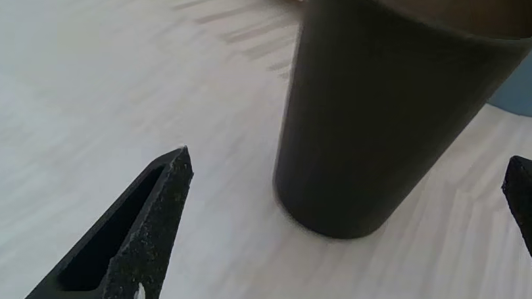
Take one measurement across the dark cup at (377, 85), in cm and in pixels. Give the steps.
Physical span: about 7.0 cm
Endpoints: (291, 69), (482, 106)
Span in the image = sqrt((482 - 291)^2 + (106 - 69)^2) = 195 px
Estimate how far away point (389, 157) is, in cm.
16.2
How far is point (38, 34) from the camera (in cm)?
25.2
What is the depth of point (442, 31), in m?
0.117
